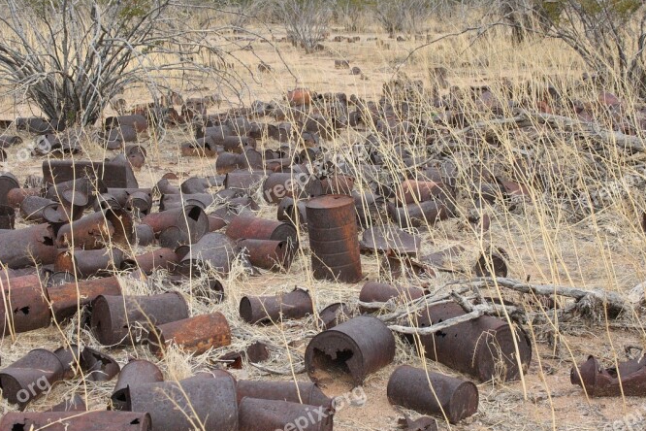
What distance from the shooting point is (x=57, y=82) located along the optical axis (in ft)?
27.4

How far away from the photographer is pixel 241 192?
20.9 ft

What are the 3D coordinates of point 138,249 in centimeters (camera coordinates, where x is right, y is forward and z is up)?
(-119, 522, -22)

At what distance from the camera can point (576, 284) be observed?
4.45m

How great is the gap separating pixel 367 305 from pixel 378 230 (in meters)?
1.41

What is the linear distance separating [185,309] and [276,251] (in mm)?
1057

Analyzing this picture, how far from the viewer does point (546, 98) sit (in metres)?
8.69

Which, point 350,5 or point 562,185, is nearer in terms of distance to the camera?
point 562,185

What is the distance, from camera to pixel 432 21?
20.0 meters

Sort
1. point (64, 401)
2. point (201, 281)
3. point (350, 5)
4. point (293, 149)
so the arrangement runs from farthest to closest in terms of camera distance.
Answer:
point (350, 5), point (293, 149), point (201, 281), point (64, 401)

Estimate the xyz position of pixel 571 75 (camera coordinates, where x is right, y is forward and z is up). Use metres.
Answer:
(2.95, 9.55, 1.66)

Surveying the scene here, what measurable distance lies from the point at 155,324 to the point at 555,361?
1.84 meters

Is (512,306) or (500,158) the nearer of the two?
(512,306)

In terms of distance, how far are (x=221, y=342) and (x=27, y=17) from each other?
5.84m

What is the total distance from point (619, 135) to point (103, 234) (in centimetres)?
395

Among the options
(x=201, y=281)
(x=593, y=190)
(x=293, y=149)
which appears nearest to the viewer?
(x=201, y=281)

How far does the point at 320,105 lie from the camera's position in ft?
31.3

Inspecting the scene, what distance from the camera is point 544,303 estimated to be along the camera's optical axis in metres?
4.00

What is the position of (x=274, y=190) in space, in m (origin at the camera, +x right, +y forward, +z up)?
(-0.38, 6.29, 0.19)

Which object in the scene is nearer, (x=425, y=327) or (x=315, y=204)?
(x=425, y=327)

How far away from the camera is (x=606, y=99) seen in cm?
806

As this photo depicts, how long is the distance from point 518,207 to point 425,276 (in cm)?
158

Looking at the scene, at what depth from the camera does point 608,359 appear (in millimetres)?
3637
